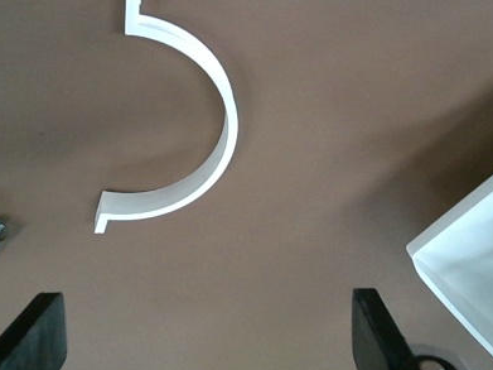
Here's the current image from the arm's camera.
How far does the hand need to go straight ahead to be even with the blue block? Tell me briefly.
I can't find the blue block in this picture.
Find the white curved strip. Give the pixel, then the depth in inches.
(231, 124), 14.2 in
